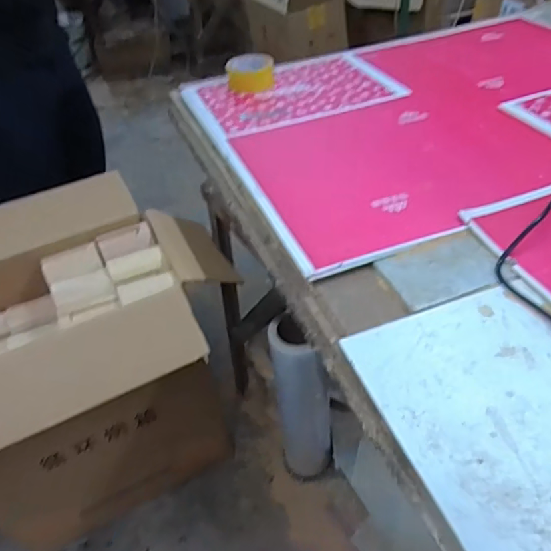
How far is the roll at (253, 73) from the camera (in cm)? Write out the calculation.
Endpoints: (225, 69), (274, 69)
Actual size ≈ 11.0 cm
Apparent size = 274 − 225 = 49 px
Focal length ≈ 490 px
Distance from the camera = focal length × actual size / apparent size = 490 × 11.0 / 49 = 110.0 cm
